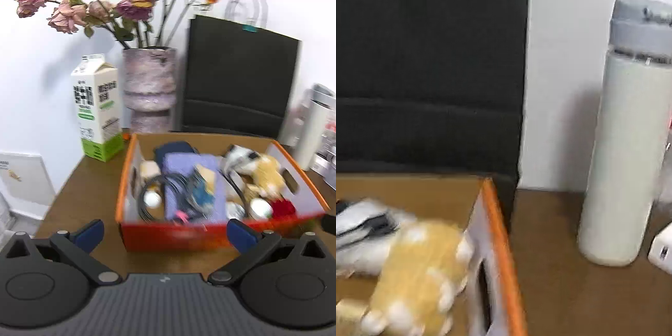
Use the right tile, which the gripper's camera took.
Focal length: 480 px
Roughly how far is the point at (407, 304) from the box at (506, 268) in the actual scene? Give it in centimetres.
6.8

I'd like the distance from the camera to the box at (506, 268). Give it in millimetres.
293

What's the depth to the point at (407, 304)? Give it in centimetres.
29.0

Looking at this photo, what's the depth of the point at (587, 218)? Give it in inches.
17.0

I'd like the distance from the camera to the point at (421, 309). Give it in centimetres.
29.0

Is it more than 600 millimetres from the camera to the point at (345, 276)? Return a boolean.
false

